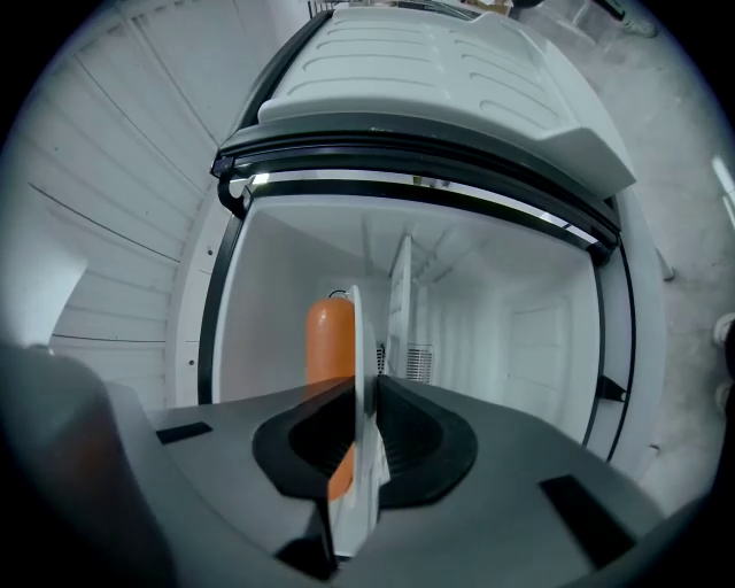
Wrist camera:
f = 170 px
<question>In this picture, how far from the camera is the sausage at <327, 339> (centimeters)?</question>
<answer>~12.9 centimeters</answer>
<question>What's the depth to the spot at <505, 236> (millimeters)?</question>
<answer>~143 millimeters</answer>
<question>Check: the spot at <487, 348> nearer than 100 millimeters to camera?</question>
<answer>No</answer>
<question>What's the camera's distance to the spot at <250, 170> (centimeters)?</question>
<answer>~10.8 centimeters</answer>
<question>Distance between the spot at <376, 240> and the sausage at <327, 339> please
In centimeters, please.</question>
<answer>~11.9 centimeters</answer>
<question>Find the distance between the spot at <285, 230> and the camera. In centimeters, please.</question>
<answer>~17.1 centimeters</answer>
